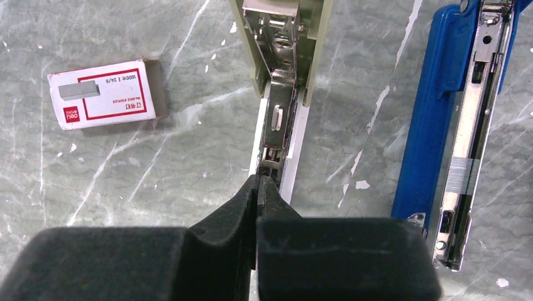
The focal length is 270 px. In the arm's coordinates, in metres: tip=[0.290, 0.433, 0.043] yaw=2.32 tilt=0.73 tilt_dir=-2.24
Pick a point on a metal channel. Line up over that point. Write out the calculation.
Metal channel: pixel (474, 101)
Going straight down, the gripper lands at: (270, 169)
Offset right in the image ≈ 0.107 m
Offset up in the image ≈ 0.044 m
Image right, in the arm's axes = (cos(yaw), sin(yaw)) = (cos(2.32), sin(2.32)) = (-0.681, 0.732)
Image up, in the arm's axes = (-sin(yaw), cos(yaw)) = (-0.732, -0.681)
Move = offset right · image right + offset up · image up = 0.107 · (-0.681, 0.732) + 0.044 · (-0.732, -0.681) = (-0.105, 0.048) m
Target = tip + move = (0.290, 0.433) + (-0.105, 0.048) = (0.185, 0.481) m
Length of the move = √((-0.105)² + 0.048²) = 0.115 m
Already lined up (within 0.02 m)? 0.115 ≥ 0.02, so no
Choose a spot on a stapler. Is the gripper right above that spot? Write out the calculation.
Stapler: pixel (472, 32)
Going straight down, the gripper lands at: (270, 169)
Offset right in the image ≈ 0.103 m
Offset up in the image ≈ 0.077 m
Image right, in the arm's axes = (cos(yaw), sin(yaw)) = (cos(2.32), sin(2.32)) = (-0.681, 0.732)
Image up, in the arm's axes = (-sin(yaw), cos(yaw)) = (-0.732, -0.681)
Move = offset right · image right + offset up · image up = 0.103 · (-0.681, 0.732) + 0.077 · (-0.732, -0.681) = (-0.127, 0.023) m
Target = tip + move = (0.290, 0.433) + (-0.127, 0.023) = (0.163, 0.456) m
Length of the move = √((-0.127)² + 0.023²) = 0.129 m
Lined up (within 0.02 m)? 0.129 ≥ 0.02, so no
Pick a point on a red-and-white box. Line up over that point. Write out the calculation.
Red-and-white box: pixel (119, 96)
Going straight down, the gripper lands at: (270, 169)
Offset right in the image ≈ -0.092 m
Offset up in the image ≈ 0.048 m
Image right, in the arm's axes = (cos(yaw), sin(yaw)) = (cos(2.32), sin(2.32)) = (-0.681, 0.732)
Image up, in the arm's axes = (-sin(yaw), cos(yaw)) = (-0.732, -0.681)
Move = offset right · image right + offset up · image up = -0.092 · (-0.681, 0.732) + 0.048 · (-0.732, -0.681) = (0.028, -0.100) m
Target = tip + move = (0.290, 0.433) + (0.028, -0.100) = (0.318, 0.333) m
Length of the move = √(0.028² + (-0.100)²) = 0.104 m
Already lined up (within 0.02 m)? 0.104 ≥ 0.02, so no
